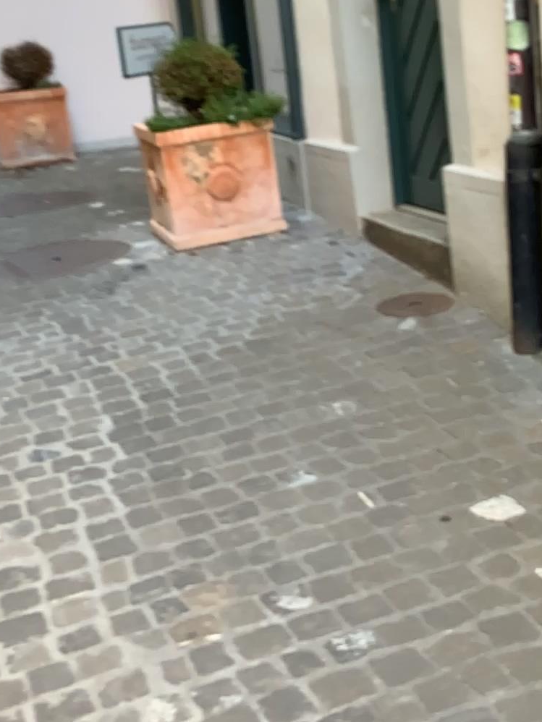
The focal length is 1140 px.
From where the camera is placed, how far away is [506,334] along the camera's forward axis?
3719 mm

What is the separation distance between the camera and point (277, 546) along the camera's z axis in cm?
269

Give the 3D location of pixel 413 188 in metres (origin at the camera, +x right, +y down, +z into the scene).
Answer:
(0.61, -0.74, 4.83)

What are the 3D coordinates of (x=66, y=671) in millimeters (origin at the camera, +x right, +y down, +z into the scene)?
(-405, 614, 2311)

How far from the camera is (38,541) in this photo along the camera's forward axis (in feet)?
9.23

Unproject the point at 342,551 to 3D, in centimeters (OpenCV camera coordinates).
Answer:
(17, 44, 264)

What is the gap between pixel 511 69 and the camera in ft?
11.2

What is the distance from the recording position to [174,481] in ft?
10.0

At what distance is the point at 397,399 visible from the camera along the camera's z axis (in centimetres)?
340

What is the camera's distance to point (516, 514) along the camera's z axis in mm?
2700

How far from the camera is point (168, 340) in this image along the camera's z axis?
4.08 meters

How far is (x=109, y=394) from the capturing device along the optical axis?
366cm

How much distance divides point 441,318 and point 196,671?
6.53 feet
